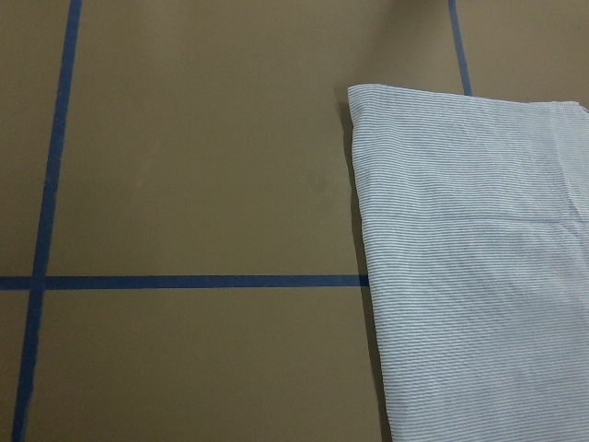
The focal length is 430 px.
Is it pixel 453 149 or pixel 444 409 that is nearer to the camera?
pixel 444 409

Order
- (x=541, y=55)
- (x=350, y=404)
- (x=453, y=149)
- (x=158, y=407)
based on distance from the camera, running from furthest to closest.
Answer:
(x=541, y=55) → (x=453, y=149) → (x=350, y=404) → (x=158, y=407)

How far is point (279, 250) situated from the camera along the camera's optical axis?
0.36 meters

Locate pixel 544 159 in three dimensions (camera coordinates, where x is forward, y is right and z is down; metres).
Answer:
(0.449, 0.262, -0.067)

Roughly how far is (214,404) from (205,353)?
3.7cm

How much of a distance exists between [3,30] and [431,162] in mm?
398

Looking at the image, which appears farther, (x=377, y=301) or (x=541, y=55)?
(x=541, y=55)

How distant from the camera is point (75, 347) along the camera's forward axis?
0.30 meters

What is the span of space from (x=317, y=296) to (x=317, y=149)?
0.445 ft

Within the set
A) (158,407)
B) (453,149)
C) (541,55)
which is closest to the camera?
(158,407)

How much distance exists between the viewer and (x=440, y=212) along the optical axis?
0.40 m

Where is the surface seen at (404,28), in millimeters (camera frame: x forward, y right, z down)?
(464, 119, -212)

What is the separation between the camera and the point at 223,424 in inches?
12.27

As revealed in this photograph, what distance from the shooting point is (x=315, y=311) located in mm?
351

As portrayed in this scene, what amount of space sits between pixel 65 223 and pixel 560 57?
55.7 centimetres

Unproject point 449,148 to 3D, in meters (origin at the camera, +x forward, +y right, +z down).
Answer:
(0.424, 0.153, -0.074)

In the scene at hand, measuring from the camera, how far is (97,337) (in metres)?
0.31

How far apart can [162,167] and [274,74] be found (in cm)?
14.2

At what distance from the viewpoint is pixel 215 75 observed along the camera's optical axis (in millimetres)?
394

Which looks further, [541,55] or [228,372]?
[541,55]

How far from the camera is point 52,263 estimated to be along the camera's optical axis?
1.042 ft

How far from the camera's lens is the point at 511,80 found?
18.73 inches

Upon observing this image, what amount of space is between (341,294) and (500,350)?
5.83 inches
